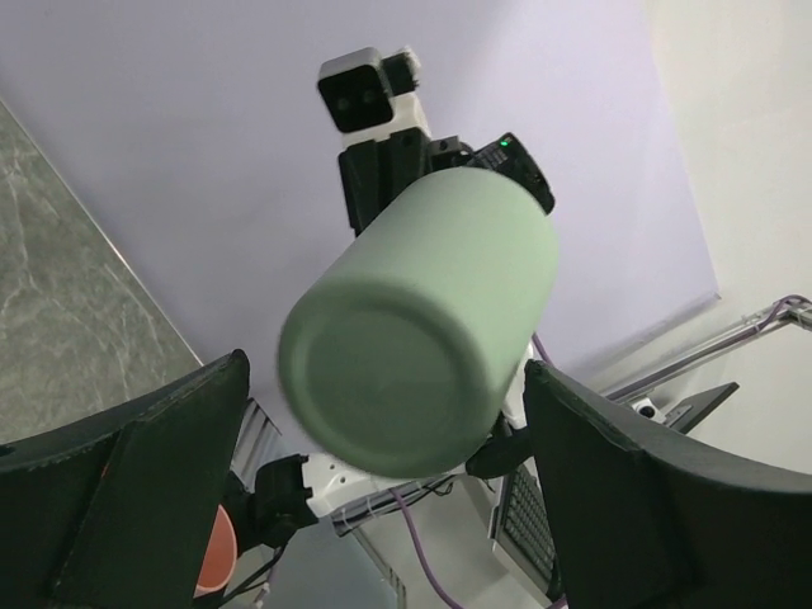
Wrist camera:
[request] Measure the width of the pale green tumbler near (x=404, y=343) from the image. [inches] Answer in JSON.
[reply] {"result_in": 2.4}
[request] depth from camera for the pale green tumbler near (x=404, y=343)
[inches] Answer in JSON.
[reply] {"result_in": 4.8}
